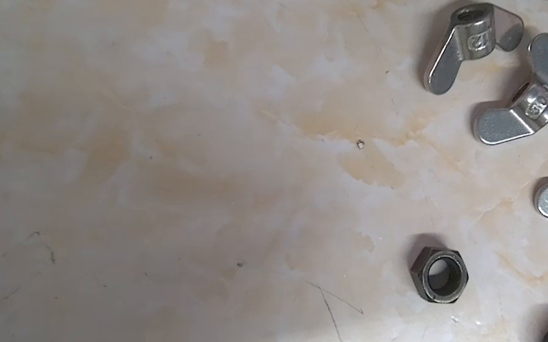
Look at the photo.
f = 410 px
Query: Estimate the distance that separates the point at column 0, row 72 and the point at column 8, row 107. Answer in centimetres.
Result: 1.1 centimetres.
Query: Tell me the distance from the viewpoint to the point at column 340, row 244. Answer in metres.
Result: 0.164 metres.
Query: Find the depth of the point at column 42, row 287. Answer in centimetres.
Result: 16.4 centimetres.
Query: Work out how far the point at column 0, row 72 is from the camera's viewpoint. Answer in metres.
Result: 0.171 metres.
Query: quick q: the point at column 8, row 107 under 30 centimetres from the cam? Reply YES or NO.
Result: YES.
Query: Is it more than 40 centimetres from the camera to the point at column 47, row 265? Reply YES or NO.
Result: NO.
